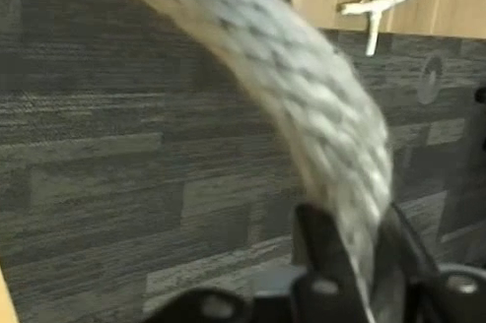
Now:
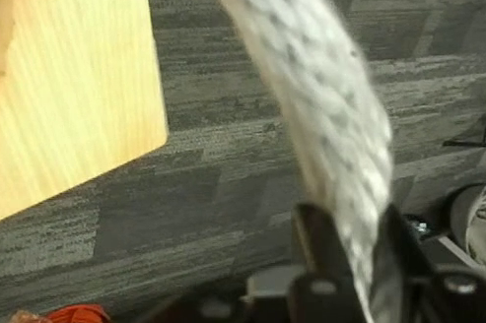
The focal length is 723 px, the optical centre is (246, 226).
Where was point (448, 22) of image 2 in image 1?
[270, 210]
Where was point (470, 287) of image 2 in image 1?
on the gripper
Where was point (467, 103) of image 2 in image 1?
hidden
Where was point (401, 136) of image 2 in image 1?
hidden
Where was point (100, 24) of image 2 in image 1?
out of view
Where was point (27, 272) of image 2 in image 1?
out of view
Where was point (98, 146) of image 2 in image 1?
out of view
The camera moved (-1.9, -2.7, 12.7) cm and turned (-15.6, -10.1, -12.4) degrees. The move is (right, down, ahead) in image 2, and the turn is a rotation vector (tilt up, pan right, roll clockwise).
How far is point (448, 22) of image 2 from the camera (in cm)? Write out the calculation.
Match in image 1: (270, 210)
Lens distortion: small
Corrected for the turn = (270, 210) rotated by (15.6, 10.1, 12.4) degrees = (429, 26)
Shift in x = 429 - 448 = -19 px
Pixels from centre = 429 - 246 = 183 px
Depth = (focal length * move right - pixels from centre * move ahead) / shift = (723 * (-1.9) - 183 * 12.7) / (-19) = (-1373.7 - 2324.1) / (-19) = -3697.8 / (-19) = 194.6 cm
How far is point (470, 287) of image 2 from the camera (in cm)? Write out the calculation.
Match in image 1: it moves with the camera, so can't triangulate
Estimated depth ≈ 12.8 cm
